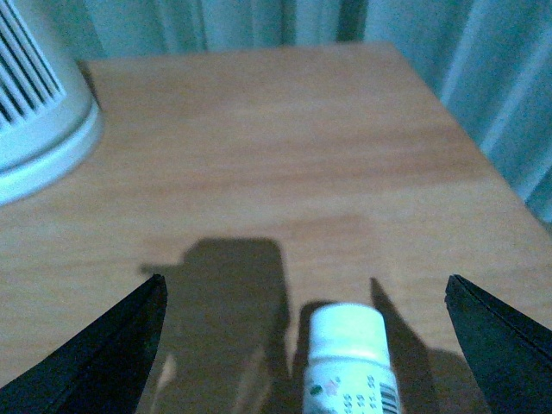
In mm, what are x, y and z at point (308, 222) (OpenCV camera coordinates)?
(16, 6, 175)

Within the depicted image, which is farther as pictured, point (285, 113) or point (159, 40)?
point (159, 40)

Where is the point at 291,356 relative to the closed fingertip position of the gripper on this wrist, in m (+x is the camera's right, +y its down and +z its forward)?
(-0.002, 0.032, 0.029)

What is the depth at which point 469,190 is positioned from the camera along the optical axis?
0.620ft

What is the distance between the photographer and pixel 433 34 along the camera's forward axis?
19.04 inches

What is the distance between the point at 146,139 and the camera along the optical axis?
0.226 meters

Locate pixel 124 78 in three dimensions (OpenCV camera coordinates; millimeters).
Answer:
(-125, -109, 281)

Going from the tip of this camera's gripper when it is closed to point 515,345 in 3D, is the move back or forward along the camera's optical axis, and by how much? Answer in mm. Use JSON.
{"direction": "back", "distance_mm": 25}

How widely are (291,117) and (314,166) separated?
5.5 centimetres

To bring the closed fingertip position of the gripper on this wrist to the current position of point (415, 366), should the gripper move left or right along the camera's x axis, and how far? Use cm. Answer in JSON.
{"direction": "right", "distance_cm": 4.4}

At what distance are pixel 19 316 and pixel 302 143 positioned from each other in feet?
0.559

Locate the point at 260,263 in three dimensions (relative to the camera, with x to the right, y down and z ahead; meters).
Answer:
(-0.007, 0.024, 0.158)

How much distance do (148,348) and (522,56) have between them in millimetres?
621

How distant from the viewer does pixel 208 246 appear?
0.165 metres

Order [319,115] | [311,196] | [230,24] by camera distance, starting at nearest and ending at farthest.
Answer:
[311,196]
[319,115]
[230,24]

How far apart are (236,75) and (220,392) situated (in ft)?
0.791

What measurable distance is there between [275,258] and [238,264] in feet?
0.057

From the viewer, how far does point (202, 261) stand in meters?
0.159

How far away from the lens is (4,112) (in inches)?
6.74

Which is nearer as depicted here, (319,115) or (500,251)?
(500,251)

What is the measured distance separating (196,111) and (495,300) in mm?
219

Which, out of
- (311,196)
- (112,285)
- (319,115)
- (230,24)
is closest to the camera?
(112,285)

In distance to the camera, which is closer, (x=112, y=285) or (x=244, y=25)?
(x=112, y=285)

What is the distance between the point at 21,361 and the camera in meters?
0.129

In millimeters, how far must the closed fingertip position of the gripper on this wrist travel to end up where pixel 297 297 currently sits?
48

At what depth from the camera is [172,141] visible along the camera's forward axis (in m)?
0.224

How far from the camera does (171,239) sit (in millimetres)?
168
